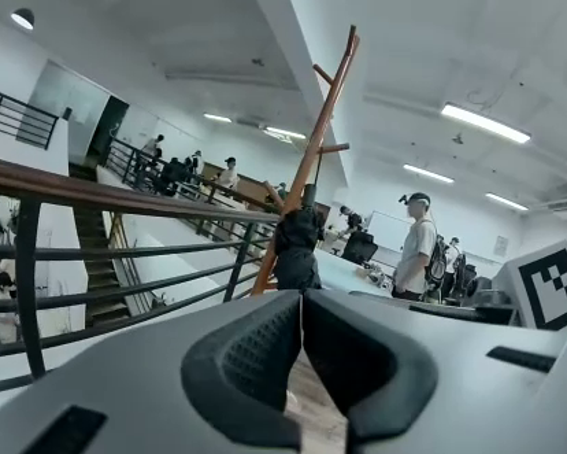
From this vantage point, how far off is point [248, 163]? about 6.145 m
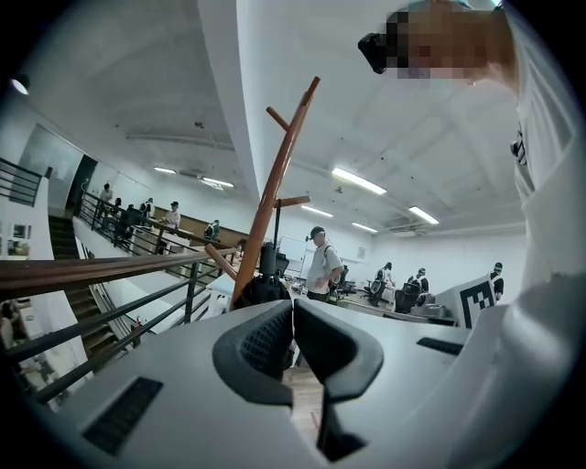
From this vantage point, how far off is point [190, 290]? about 1.016 m
